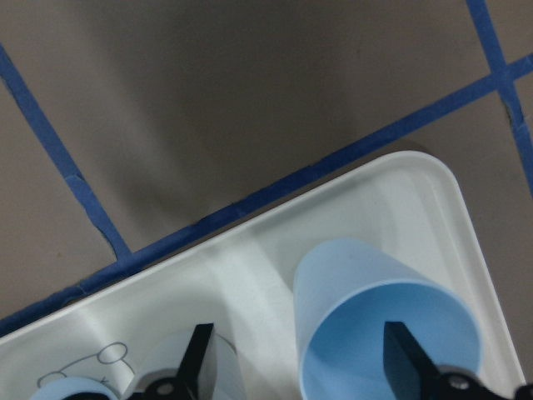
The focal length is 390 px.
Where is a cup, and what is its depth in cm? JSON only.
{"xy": [352, 287], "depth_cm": 16.8}
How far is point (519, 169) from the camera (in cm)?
23.2
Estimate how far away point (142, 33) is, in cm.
19.3
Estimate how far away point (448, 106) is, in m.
0.218
